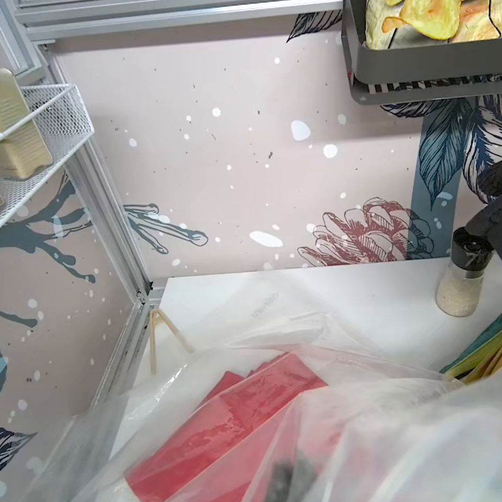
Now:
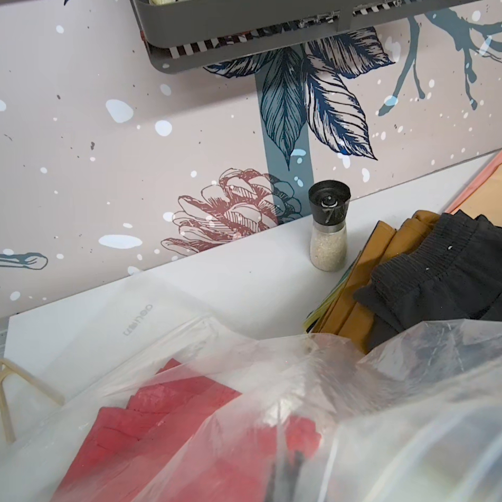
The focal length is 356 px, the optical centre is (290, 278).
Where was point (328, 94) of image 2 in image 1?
[490, 146]
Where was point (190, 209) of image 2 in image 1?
[331, 225]
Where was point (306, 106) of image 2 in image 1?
[465, 154]
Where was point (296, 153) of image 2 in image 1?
[442, 196]
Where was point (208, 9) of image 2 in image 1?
[415, 56]
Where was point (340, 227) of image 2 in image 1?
[478, 275]
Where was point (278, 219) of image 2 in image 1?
[408, 255]
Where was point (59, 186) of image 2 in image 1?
[235, 182]
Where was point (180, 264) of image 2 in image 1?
[310, 271]
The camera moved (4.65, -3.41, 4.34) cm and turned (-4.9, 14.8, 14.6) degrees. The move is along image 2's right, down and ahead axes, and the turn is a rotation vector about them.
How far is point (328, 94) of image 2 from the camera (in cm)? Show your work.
Match in image 1: (490, 146)
Lens distortion: small, but non-square pixels can throw off triangulation
Estimated depth: about 60.6 cm
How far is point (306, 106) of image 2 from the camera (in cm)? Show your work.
Match in image 1: (465, 154)
Lens distortion: small, but non-square pixels can throw off triangulation
Estimated depth: about 60.3 cm
